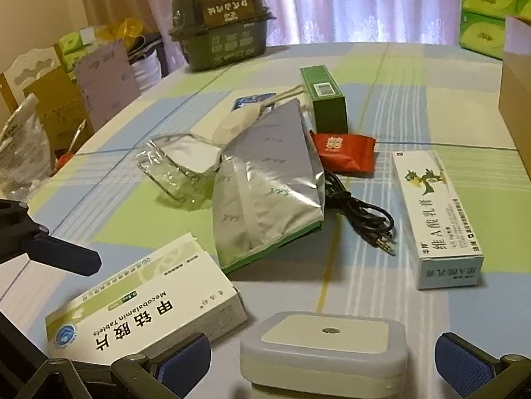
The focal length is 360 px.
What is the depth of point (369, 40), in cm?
139.7
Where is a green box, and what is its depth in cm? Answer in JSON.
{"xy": [324, 98], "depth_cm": 31.2}
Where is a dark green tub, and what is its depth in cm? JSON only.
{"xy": [218, 21], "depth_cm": 55.7}
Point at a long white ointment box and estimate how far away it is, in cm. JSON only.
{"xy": [440, 219], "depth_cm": 21.7}
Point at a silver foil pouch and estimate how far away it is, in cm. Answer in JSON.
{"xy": [261, 185], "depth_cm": 22.9}
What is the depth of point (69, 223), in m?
0.310
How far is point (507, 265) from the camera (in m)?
0.219
